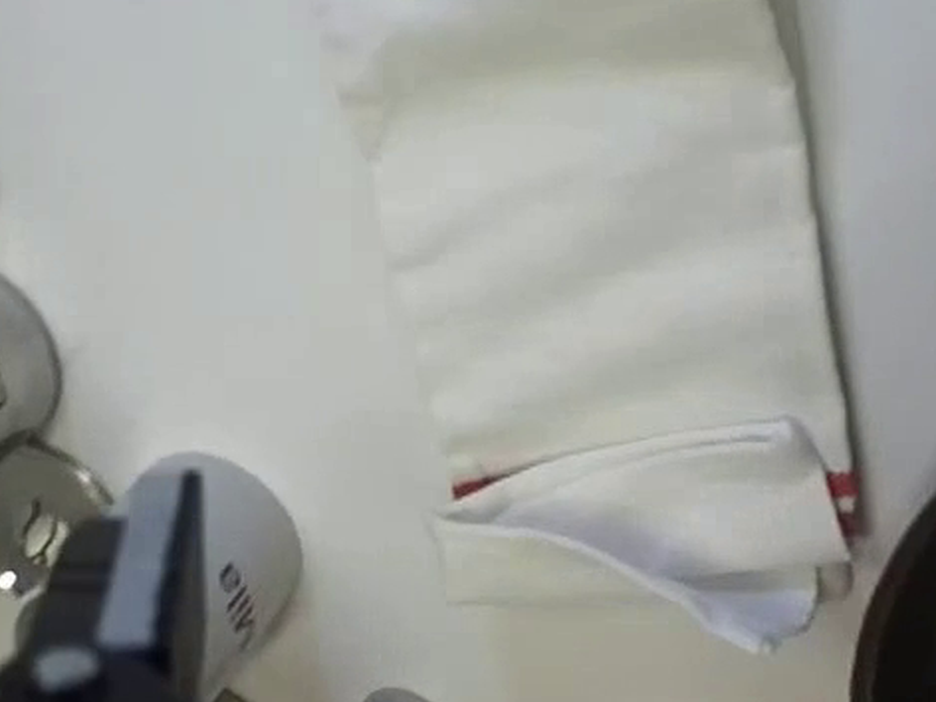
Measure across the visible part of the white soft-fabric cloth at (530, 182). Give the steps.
Physical span: about 14.1 cm
Edges: (378, 205), (803, 141)
Span in the image = sqrt((803 - 378)^2 + (205 - 141)^2) = 430 px
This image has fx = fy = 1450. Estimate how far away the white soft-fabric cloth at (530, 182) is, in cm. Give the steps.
Distance from the camera = focal length * physical span / span in the image = 1450 * 14.1 / 430 = 47.5 cm
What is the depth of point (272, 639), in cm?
64.3
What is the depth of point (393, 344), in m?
0.540
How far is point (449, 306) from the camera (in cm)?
50.7
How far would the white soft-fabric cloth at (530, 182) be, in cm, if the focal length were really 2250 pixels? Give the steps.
Distance from the camera = focal length * physical span / span in the image = 2250 * 14.1 / 430 = 73.8 cm
